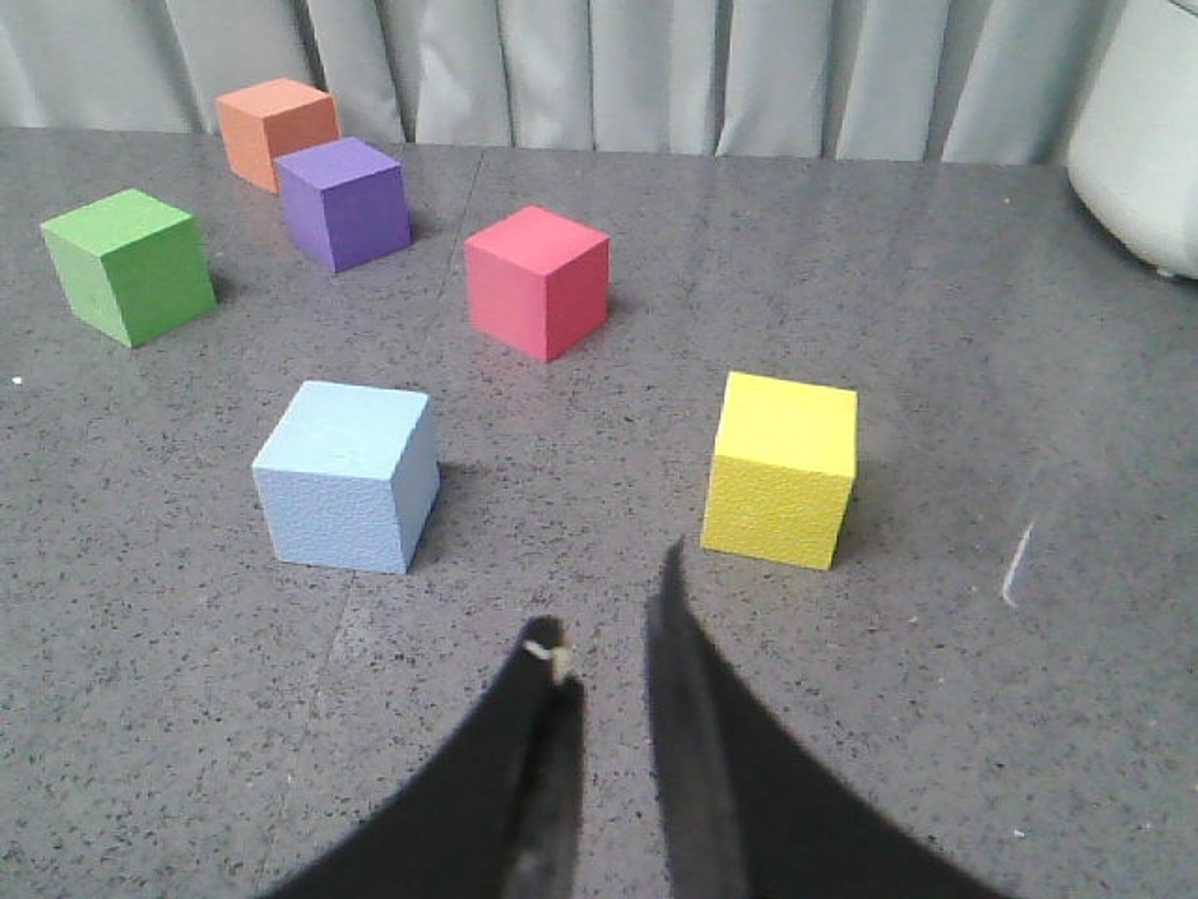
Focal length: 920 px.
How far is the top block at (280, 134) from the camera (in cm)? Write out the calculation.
Actual span ≈ 8.8 cm
Edges: (225, 148), (336, 120)
Apparent span = √((336 − 225)² + (148 − 120)²) = 114 px
Depth = focal length × actual span ÷ apparent span = 920 × 8.8 ÷ 114 = 71.0 cm
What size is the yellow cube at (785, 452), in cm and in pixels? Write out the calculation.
Actual span ≈ 8.3 cm
Edges: (769, 558), (797, 383)
Apparent span = √((797 − 769)² + (558 − 383)²) = 177 px
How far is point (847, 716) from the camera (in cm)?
36.6
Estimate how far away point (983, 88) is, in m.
0.735
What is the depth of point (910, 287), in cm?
62.3
